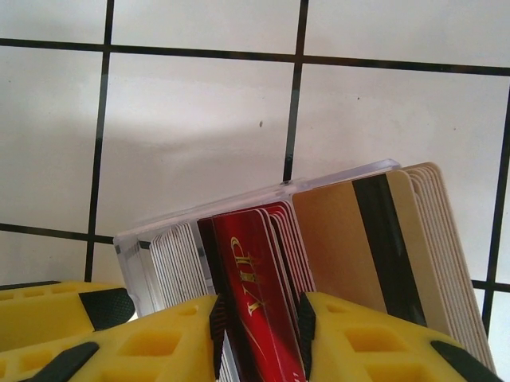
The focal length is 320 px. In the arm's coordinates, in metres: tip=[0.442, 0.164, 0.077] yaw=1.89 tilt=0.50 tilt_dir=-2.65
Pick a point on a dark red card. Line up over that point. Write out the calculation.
Dark red card: pixel (245, 239)
Where the gripper would land: (262, 308)
Gap right in the picture ≈ -0.006 m
Gap up in the picture ≈ 0.021 m
Picture right, in the arm's axes = (cos(yaw), sin(yaw)) = (cos(1.89), sin(1.89)) = (-0.314, 0.949)
Picture up, in the arm's axes = (-sin(yaw), cos(yaw)) = (-0.949, -0.314)
Move = gap right × picture right + gap up × picture up = -0.006 × (-0.314, 0.949) + 0.021 × (-0.949, -0.314) = (-0.018, -0.012) m
New position = tip + move = (0.442, 0.164) + (-0.018, -0.012) = (0.424, 0.152) m
Distance to move = √((-0.018)² + (-0.012)²) = 0.022 m
Lined up to begin with (within 0.02 m)? 0.022 ≥ 0.02, so no
